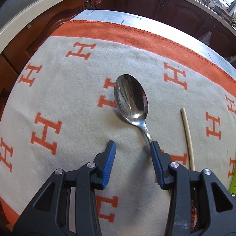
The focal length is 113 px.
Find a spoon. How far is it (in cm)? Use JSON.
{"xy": [132, 100], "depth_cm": 13.1}
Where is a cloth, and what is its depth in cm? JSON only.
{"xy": [81, 111], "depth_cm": 13.2}
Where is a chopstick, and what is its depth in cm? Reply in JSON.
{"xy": [187, 139], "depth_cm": 14.7}
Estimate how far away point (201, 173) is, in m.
0.07
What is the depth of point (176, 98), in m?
0.17
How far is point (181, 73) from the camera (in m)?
0.19
